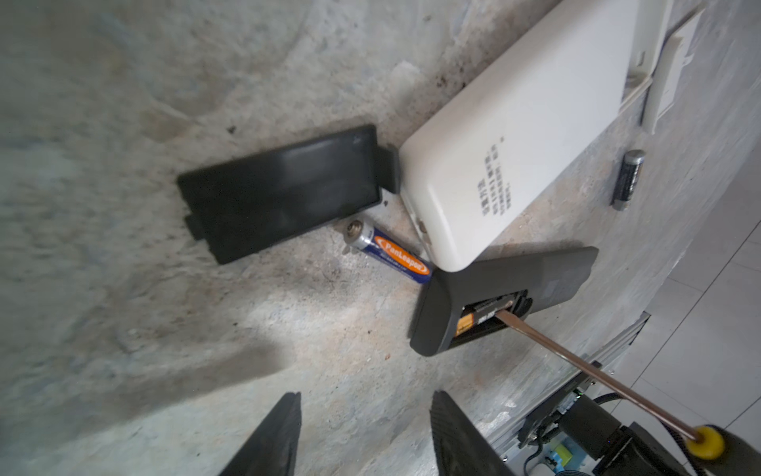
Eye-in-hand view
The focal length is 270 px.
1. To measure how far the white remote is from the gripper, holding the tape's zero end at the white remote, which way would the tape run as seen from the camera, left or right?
left
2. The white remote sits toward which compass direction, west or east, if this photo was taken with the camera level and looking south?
west
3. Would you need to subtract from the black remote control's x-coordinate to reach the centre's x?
yes
